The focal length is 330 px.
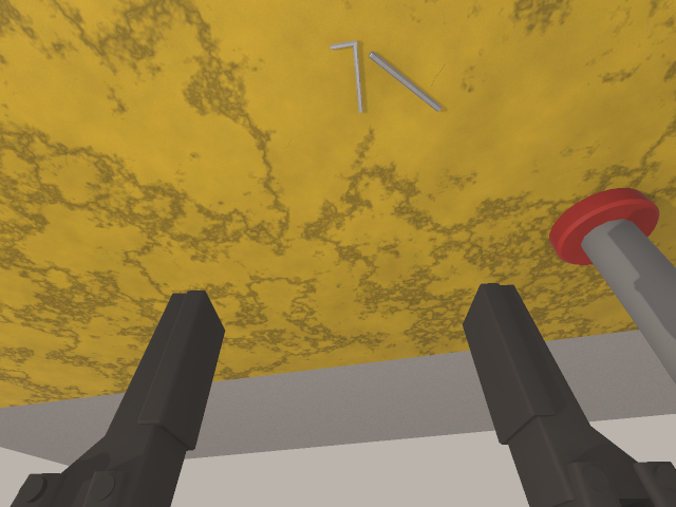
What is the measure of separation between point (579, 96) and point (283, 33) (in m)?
0.220

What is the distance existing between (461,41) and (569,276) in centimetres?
32.3

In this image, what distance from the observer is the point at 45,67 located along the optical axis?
0.738ft

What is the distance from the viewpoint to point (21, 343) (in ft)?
1.584

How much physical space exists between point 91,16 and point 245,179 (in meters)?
0.138

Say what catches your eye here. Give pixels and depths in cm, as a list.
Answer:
- hex key [356, 68]: 22.9 cm

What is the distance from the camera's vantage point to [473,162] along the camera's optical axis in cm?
28.9

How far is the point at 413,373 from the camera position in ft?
8.683

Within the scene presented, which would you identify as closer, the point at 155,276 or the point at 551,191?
the point at 551,191

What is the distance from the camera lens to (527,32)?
219 mm

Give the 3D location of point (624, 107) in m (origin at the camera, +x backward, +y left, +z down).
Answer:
(-0.258, -0.221, -0.113)

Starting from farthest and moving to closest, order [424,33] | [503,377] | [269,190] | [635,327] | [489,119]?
[635,327]
[269,190]
[489,119]
[424,33]
[503,377]

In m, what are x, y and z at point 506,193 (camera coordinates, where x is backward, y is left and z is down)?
(-0.315, -0.158, -0.056)

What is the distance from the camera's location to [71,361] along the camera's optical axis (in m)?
0.527

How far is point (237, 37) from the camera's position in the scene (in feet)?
0.709

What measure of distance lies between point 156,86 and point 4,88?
10.5cm

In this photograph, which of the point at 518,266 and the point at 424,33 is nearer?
the point at 424,33

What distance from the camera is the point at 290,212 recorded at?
1.060 ft
